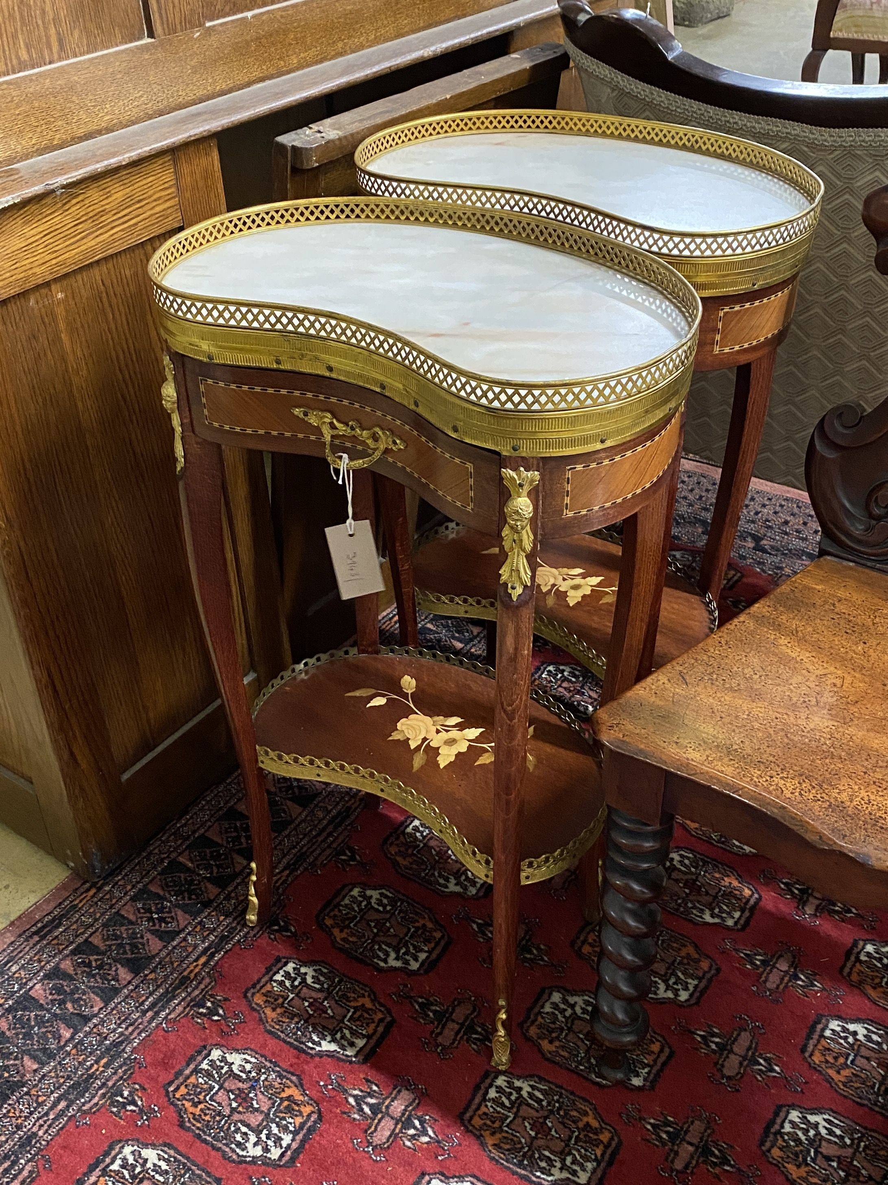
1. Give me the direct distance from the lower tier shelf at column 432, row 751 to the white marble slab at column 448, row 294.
Roughly 48cm
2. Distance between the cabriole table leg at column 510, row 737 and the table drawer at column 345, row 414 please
Roughly 30cm
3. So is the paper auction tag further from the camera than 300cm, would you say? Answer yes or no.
No
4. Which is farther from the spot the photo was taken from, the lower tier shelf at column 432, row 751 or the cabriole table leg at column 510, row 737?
The lower tier shelf
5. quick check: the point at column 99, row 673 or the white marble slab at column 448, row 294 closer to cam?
The white marble slab at column 448, row 294
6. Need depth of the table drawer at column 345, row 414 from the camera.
Roughly 142cm
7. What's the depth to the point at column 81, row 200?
Roughly 152cm
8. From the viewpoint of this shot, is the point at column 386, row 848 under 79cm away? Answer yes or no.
No
